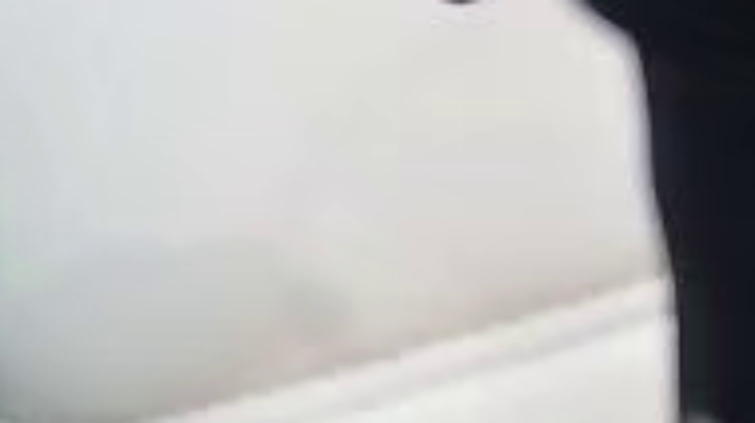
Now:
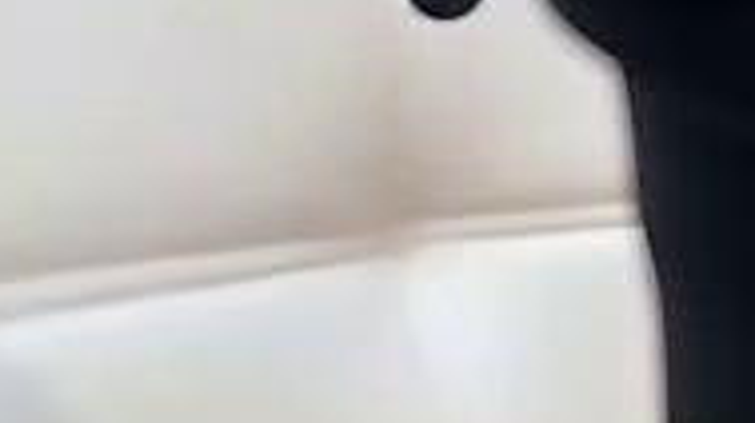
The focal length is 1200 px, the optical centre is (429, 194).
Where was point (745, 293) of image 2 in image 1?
on the gripper
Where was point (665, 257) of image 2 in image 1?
on the gripper
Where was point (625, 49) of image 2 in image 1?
on the gripper
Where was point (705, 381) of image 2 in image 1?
on the gripper
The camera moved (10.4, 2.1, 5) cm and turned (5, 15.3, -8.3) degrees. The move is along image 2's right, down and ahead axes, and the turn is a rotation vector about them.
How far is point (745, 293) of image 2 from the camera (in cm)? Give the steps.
Match in image 1: it moves with the camera, so can't triangulate
Depth ≈ 6.4 cm
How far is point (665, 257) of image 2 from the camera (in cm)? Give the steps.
Match in image 1: it moves with the camera, so can't triangulate
Depth ≈ 6.9 cm
